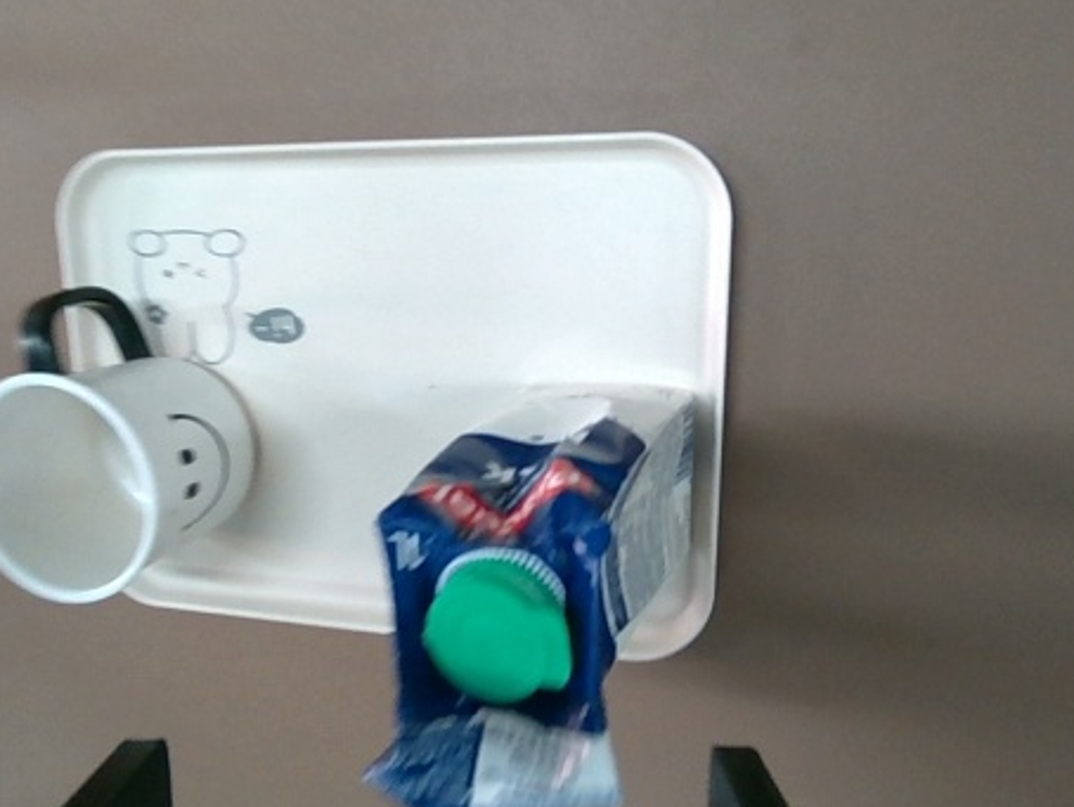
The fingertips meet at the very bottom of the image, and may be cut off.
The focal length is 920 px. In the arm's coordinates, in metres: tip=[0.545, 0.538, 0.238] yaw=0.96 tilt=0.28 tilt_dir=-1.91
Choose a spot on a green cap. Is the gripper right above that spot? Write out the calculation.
Green cap: pixel (495, 635)
Going straight down, the gripper lands at: (513, 665)
Gap right in the image ~ -0.005 m
Gap up in the image ~ 0.007 m
Image right, in the arm's axes = (cos(yaw), sin(yaw)) = (cos(0.96), sin(0.96)) = (0.574, 0.819)
Image up, in the arm's axes = (-sin(yaw), cos(yaw)) = (-0.819, 0.574)
Move = gap right * image right + gap up * image up = -0.005 * (0.574, 0.819) + 0.007 * (-0.819, 0.574) = (-0.009, 0.000) m
Goal = tip + move = (0.545, 0.538) + (-0.009, 0.000) = (0.536, 0.538) m
Distance to move = sqrt((-0.009)**2 + 0.000**2) = 0.009 m
Lined up (within 0.02 m)? 0.009 < 0.02, so yes
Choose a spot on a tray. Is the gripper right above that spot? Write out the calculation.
Tray: pixel (379, 289)
Going straight down, the gripper lands at: (513, 665)
Gap right in the image ~ -0.111 m
Gap up in the image ~ 0.078 m
Image right, in the arm's axes = (cos(yaw), sin(yaw)) = (cos(0.96), sin(0.96)) = (0.574, 0.819)
Image up, in the arm's axes = (-sin(yaw), cos(yaw)) = (-0.819, 0.574)
Move = gap right * image right + gap up * image up = -0.111 * (0.574, 0.819) + 0.078 * (-0.819, 0.574) = (-0.128, -0.046) m
Goal = tip + move = (0.545, 0.538) + (-0.128, -0.046) = (0.417, 0.492) m
Distance to move = sqrt((-0.128)**2 + (-0.046)**2) = 0.136 m
Lined up (within 0.02 m)? 0.136 >= 0.02, so no
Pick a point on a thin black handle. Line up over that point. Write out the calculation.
Thin black handle: pixel (39, 344)
Going straight down, the gripper lands at: (513, 665)
Gap right in the image ~ -0.230 m
Gap up in the image ~ 0.060 m
Image right, in the arm's axes = (cos(yaw), sin(yaw)) = (cos(0.96), sin(0.96)) = (0.574, 0.819)
Image up, in the arm's axes = (-sin(yaw), cos(yaw)) = (-0.819, 0.574)
Move = gap right * image right + gap up * image up = -0.230 * (0.574, 0.819) + 0.060 * (-0.819, 0.574) = (-0.181, -0.154) m
Goal = tip + move = (0.545, 0.538) + (-0.181, -0.154) = (0.364, 0.384) m
Distance to move = sqrt((-0.181)**2 + (-0.154)**2) = 0.238 m
Lined up to begin with (within 0.02 m)? 0.238 >= 0.02, so no
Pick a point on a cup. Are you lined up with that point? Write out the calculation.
Cup: pixel (86, 474)
Going straight down, the gripper lands at: (513, 665)
Gap right in the image ~ -0.248 m
Gap up in the image ~ -0.004 m
Image right, in the arm's axes = (cos(yaw), sin(yaw)) = (cos(0.96), sin(0.96)) = (0.574, 0.819)
Image up, in the arm's axes = (-sin(yaw), cos(yaw)) = (-0.819, 0.574)
Move = gap right * image right + gap up * image up = -0.248 * (0.574, 0.819) + (-0.004) * (-0.819, 0.574) = (-0.139, -0.205) m
Goal = tip + move = (0.545, 0.538) + (-0.139, -0.205) = (0.406, 0.333) m
Distance to move = sqrt((-0.139)**2 + (-0.205)**2) = 0.248 m
Lined up (within 0.02 m)? 0.248 >= 0.02, so no
